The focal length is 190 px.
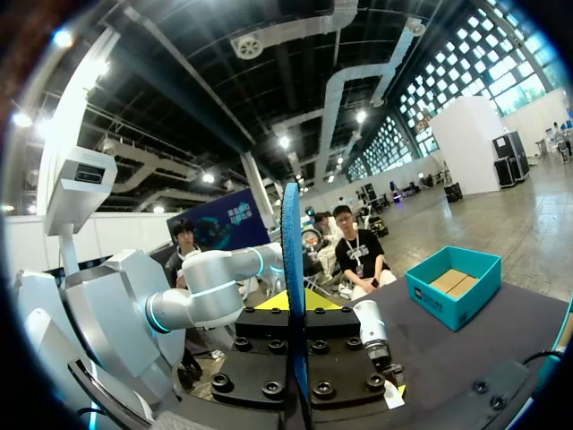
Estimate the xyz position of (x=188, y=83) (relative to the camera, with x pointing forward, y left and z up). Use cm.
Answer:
(277.4, 241.7, 298.6)

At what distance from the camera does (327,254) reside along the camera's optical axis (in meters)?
2.953

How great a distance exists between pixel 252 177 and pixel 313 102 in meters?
3.263

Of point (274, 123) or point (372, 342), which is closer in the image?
point (372, 342)

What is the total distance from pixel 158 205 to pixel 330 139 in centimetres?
705.5

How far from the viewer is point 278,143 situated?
21.245 feet

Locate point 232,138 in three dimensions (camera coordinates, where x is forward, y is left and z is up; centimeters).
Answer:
(517.8, 205.5, 252.6)

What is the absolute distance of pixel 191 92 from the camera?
9.913 ft

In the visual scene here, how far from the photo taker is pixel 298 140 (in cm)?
702.2

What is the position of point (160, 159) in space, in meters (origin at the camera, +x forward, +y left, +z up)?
(4.275, 4.100, 1.819)

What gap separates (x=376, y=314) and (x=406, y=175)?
304.96 inches

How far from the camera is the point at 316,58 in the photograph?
3408 mm

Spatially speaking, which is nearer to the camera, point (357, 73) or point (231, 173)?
point (357, 73)

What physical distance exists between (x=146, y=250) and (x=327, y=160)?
6524 mm

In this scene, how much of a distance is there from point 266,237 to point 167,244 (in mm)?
1774

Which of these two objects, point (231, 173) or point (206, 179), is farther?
point (231, 173)

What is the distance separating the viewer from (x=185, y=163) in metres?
5.251

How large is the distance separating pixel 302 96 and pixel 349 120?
8.370 ft

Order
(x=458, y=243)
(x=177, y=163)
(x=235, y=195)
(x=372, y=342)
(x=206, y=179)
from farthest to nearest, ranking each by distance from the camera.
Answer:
(x=206, y=179) → (x=177, y=163) → (x=458, y=243) → (x=235, y=195) → (x=372, y=342)

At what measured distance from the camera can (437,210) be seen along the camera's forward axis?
4.172 meters

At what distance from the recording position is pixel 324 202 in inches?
266.49

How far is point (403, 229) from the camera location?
4.237 m

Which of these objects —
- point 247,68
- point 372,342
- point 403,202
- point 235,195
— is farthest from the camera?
point 403,202
